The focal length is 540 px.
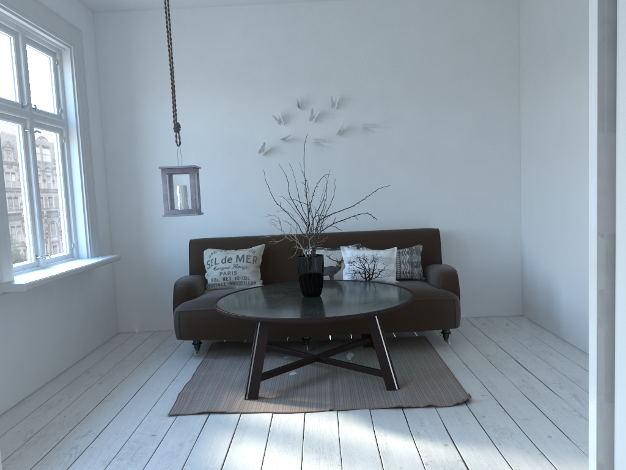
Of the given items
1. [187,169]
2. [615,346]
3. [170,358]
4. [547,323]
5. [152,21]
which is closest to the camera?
[615,346]

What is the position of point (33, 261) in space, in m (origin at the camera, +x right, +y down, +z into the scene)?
(-1.88, 0.11, 3.64)

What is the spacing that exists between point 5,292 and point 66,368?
1050mm

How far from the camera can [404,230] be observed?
4.62 metres

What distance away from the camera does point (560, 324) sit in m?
4.11

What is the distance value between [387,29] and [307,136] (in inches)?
44.9

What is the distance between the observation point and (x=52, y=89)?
4.04 metres

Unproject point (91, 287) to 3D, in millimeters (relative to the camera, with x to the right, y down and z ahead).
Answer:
(-1791, 342, 4382)

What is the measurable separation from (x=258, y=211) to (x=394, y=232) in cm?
121

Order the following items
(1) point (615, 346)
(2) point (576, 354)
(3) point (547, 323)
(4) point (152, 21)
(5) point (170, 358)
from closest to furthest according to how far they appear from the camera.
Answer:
(1) point (615, 346) → (2) point (576, 354) → (5) point (170, 358) → (3) point (547, 323) → (4) point (152, 21)

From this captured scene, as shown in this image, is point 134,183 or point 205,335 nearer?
point 205,335

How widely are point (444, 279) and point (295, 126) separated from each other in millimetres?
1852

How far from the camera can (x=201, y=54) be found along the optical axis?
469 centimetres

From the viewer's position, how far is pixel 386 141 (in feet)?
15.6

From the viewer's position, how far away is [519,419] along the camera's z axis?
2719 millimetres

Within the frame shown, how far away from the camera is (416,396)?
3.07m

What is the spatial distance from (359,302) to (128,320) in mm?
2557

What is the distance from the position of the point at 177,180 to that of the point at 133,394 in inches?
53.1

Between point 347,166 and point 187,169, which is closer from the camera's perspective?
point 187,169

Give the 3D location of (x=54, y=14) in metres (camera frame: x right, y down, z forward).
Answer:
(-1.82, -1.61, 3.81)

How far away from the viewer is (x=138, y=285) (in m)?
4.89

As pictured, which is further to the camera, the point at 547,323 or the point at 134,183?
the point at 134,183

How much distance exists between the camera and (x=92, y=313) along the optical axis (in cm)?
437
